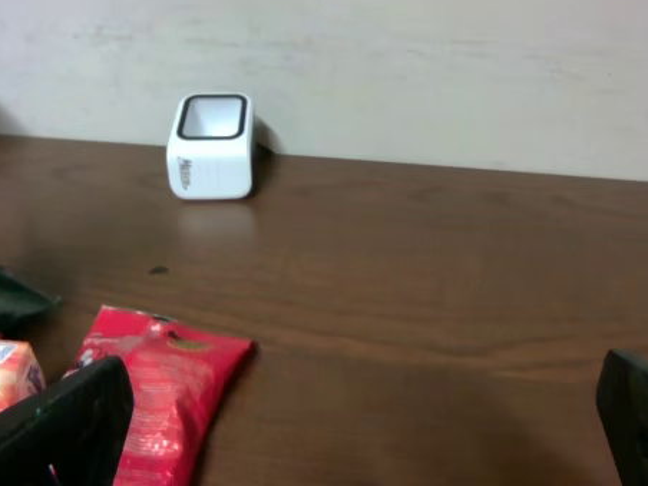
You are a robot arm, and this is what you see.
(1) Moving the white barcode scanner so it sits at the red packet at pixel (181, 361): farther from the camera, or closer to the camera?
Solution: Closer.
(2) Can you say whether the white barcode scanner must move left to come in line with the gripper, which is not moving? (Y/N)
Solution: N.
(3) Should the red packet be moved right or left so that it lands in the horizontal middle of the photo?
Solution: Right.
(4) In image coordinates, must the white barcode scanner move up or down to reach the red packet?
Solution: Down.
